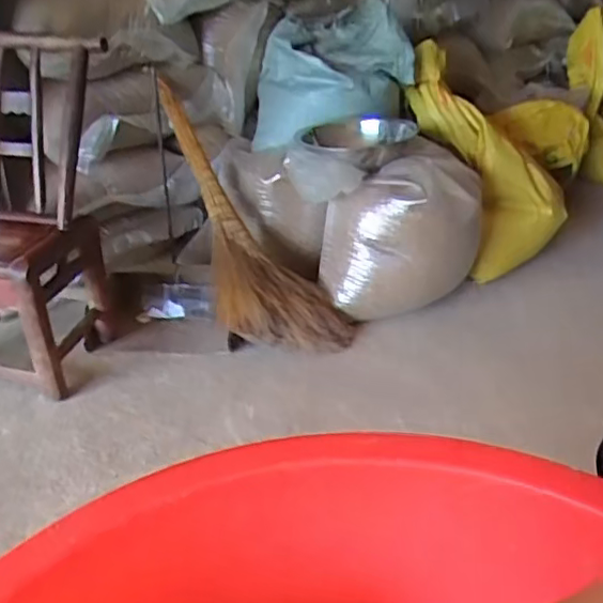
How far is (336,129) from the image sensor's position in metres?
1.610

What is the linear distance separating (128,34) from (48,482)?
922mm

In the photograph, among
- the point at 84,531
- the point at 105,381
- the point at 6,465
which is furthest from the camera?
the point at 105,381

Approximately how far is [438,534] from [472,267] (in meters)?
1.306

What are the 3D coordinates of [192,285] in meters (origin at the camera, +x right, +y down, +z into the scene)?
(-0.264, -0.038, 1.567)

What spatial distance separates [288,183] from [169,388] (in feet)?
1.739

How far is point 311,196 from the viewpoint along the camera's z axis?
1460 millimetres

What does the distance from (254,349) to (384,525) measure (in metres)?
0.959

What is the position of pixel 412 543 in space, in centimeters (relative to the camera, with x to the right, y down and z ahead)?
(7.4, 16.2, 42.9)

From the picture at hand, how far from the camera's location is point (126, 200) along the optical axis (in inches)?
65.30

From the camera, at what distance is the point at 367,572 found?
437 mm

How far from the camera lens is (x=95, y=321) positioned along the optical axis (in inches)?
54.72

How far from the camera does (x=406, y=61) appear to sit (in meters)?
1.635

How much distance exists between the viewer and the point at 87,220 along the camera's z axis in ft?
4.035

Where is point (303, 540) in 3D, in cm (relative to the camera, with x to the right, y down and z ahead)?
(0.1, 16.2, 43.7)

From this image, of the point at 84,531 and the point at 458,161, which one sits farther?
the point at 458,161

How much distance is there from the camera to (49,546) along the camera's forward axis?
1.233 ft

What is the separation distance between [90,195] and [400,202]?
75.9 cm

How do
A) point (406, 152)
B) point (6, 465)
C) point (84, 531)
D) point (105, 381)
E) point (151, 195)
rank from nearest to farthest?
1. point (84, 531)
2. point (6, 465)
3. point (105, 381)
4. point (406, 152)
5. point (151, 195)

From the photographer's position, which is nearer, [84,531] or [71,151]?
[84,531]

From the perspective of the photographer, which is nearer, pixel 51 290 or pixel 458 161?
pixel 51 290

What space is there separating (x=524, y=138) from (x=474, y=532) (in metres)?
1.970

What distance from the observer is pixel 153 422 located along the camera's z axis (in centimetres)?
120.8
